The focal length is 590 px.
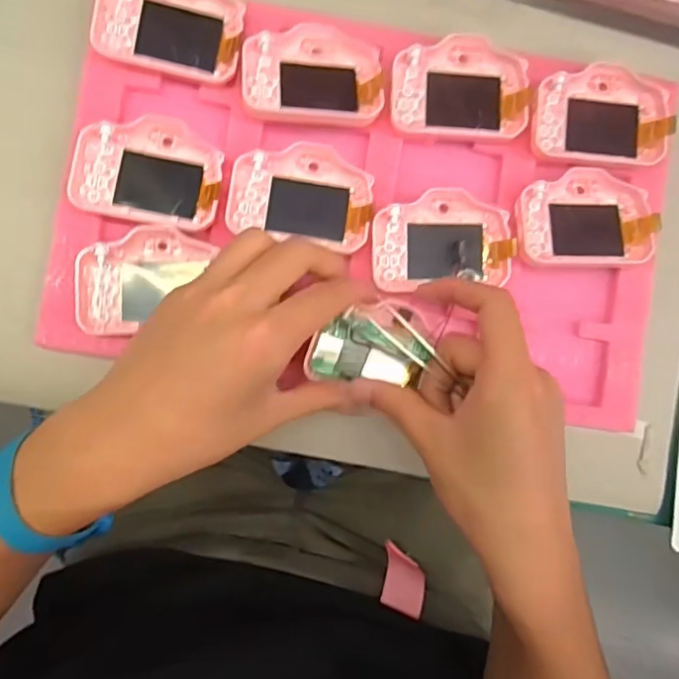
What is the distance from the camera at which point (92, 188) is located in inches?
13.50

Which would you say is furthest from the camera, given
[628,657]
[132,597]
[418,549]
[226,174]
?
[628,657]

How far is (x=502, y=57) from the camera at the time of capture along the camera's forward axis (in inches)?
14.23

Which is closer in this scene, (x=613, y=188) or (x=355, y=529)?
(x=613, y=188)

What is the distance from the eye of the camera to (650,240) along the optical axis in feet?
1.18

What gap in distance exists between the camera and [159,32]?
1.152ft

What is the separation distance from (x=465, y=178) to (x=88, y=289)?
24.2 cm

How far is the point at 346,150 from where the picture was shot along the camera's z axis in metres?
0.37

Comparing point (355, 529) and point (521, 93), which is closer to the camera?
point (521, 93)

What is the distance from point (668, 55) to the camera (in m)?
0.41

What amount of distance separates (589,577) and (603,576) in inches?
1.05

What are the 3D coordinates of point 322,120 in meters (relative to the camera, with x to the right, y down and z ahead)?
(-0.011, -0.134, 0.357)

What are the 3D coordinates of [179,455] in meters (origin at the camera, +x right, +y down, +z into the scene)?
(-0.076, 0.055, 0.277)

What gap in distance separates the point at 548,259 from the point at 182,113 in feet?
0.79

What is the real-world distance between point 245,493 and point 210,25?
387mm

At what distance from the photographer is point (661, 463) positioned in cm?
38.2

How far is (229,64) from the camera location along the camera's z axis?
357 millimetres

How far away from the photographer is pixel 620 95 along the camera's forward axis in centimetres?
37.1

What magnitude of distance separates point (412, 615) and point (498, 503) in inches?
7.85

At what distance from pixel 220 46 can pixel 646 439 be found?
1.211 feet

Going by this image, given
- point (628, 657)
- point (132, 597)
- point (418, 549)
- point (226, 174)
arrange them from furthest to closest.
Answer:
point (628, 657) > point (418, 549) > point (132, 597) > point (226, 174)

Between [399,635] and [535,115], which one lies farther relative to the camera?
[399,635]

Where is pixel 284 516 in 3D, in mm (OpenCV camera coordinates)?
(-45, 145, 481)
